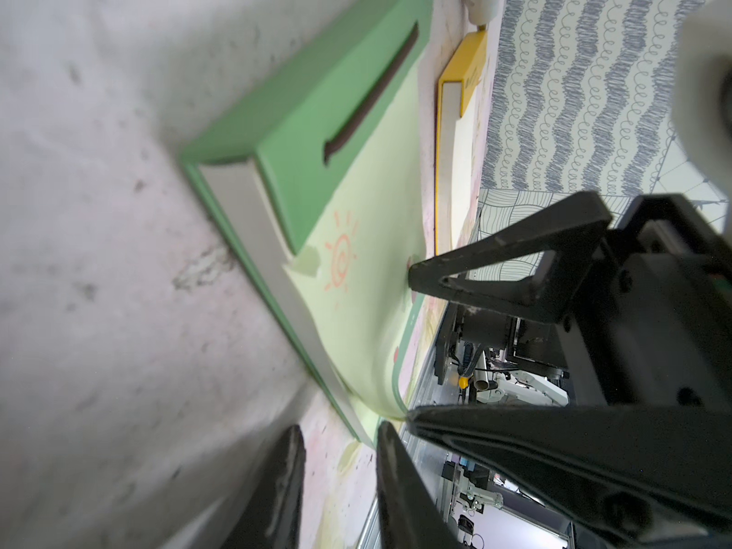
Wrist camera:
Looking at the spot at pixel (559, 245) and the spot at pixel (197, 410), what sits nearer the lens is the spot at pixel (197, 410).
Of the spot at pixel (440, 445) and the spot at pixel (251, 508), nearest the camera position is the spot at pixel (251, 508).
The z-distance from the camera to the spot at pixel (176, 349) is 52 millimeters.
Comparing how far the spot at pixel (601, 311) and the spot at pixel (293, 401) are from the camera, the farther is the spot at pixel (601, 311).
The actual distance between the spot at pixel (251, 508) and the spot at pixel (440, 445) is close to 76 millimeters.
The real-world distance between the spot at pixel (559, 245) and the spot at pixel (601, 311) is approximately 33 millimeters.
